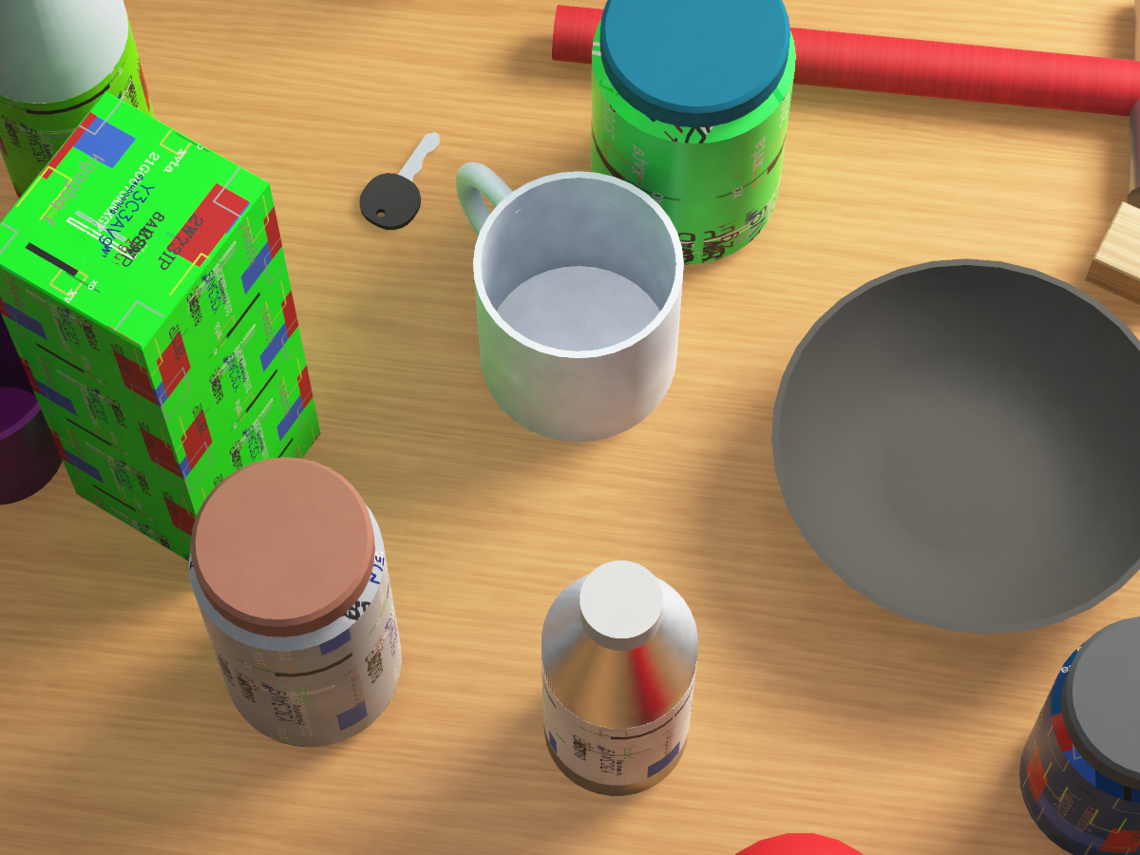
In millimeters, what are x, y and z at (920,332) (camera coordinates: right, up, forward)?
(149, 41, 1194)

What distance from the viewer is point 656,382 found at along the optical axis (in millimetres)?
1174

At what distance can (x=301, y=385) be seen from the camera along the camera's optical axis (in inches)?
44.84

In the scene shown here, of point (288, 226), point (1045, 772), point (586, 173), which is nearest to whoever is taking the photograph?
point (1045, 772)

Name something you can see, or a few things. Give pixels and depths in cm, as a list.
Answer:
- jar (296, 600): 101.3 cm
- bottle (617, 679): 102.5 cm

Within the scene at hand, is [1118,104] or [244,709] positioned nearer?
[244,709]

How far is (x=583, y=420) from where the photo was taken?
3.846 feet

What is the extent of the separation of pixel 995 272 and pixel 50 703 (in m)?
0.43

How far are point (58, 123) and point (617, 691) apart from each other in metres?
0.33

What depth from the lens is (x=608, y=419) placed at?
1.18 metres

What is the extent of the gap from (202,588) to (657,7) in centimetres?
30.4

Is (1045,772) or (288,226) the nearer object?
(1045,772)

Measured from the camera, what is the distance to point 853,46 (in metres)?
1.24

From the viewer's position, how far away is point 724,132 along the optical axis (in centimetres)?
112.5

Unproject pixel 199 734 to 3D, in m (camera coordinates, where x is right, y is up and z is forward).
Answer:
(-0.150, -0.125, 1.139)

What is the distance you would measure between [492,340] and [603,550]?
4.01 inches

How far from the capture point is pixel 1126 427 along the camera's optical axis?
1.17 meters

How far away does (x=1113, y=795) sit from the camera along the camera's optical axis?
3.398ft
